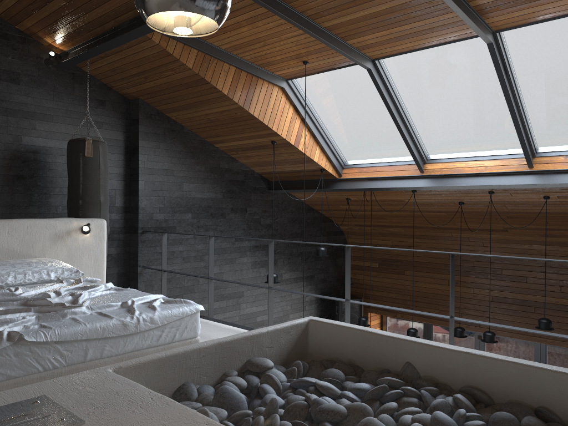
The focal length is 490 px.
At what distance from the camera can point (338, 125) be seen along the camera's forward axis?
6712 millimetres

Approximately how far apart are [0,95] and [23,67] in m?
0.43

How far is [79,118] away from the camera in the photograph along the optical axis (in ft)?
19.6

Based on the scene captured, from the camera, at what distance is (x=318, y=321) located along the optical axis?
9.24 feet

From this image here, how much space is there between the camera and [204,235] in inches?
218

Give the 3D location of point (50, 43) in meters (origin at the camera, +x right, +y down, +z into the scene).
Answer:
(-2.64, -1.91, 5.57)

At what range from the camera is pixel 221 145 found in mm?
7188

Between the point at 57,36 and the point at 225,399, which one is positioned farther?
the point at 57,36

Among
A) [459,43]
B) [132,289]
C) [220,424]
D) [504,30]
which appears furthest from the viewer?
[459,43]

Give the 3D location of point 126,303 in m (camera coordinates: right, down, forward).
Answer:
(-0.92, 0.54, 2.89)

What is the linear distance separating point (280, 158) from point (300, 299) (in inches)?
114

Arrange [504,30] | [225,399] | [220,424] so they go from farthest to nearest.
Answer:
1. [504,30]
2. [225,399]
3. [220,424]

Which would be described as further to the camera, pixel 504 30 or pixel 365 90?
pixel 365 90

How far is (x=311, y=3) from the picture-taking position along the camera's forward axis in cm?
435

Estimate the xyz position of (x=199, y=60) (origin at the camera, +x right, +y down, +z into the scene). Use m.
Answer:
(-0.92, -1.65, 5.35)

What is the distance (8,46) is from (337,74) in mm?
3714

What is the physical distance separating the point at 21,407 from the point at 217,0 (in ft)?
4.79

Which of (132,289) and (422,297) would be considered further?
(422,297)

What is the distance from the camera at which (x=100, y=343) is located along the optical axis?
2.53 meters

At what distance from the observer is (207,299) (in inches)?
284

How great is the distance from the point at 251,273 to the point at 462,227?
11.3 ft

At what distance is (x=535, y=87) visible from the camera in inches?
194

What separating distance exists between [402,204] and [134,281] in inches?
160
